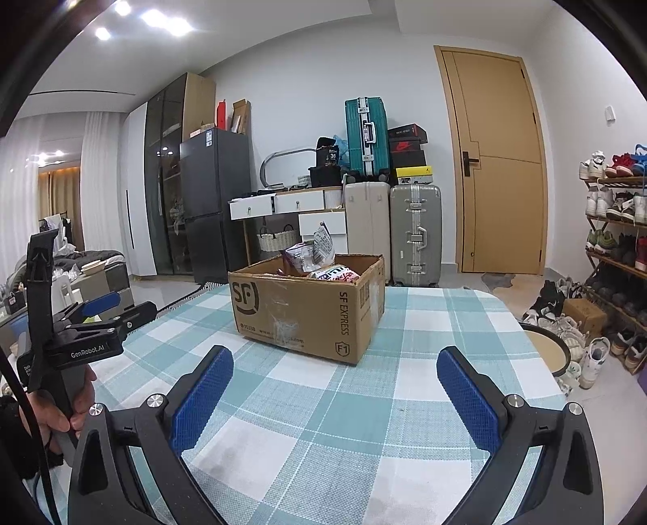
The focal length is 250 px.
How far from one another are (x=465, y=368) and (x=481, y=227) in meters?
2.186

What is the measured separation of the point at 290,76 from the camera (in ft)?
6.028

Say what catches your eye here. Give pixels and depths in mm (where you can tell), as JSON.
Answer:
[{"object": "cloth", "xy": [324, 424], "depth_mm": 202}, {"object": "round stool", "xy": [544, 347]}]

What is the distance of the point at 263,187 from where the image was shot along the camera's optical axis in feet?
7.378

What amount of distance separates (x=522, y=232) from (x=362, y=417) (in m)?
2.304

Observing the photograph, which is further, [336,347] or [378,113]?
[378,113]

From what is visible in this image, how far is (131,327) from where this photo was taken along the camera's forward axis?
0.509 ft

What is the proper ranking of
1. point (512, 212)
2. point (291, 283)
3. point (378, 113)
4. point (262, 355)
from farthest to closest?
point (512, 212), point (378, 113), point (262, 355), point (291, 283)

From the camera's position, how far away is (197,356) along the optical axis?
0.314 meters

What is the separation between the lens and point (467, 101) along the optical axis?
4.997ft

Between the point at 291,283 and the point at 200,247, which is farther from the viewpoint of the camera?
the point at 200,247

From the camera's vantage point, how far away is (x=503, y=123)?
1486 millimetres

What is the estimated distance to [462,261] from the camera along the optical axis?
6.460 ft

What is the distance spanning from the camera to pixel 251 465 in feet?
0.506

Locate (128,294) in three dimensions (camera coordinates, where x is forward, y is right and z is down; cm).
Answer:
(144.2, -160.4, 11.8)

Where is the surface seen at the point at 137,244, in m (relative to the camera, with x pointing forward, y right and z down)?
(2.486, -2.597, -0.466)

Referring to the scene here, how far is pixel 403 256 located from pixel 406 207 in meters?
0.330

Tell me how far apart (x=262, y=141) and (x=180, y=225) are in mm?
1214
